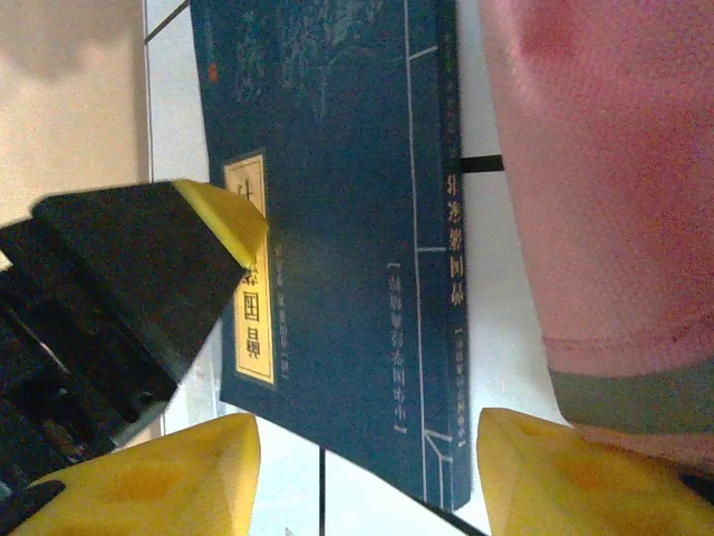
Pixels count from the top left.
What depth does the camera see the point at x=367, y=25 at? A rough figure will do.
124 mm
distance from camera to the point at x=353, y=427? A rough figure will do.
146 mm
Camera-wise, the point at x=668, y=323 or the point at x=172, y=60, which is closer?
the point at x=668, y=323
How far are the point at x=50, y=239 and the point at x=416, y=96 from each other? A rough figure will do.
102 mm
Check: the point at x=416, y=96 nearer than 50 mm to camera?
nope
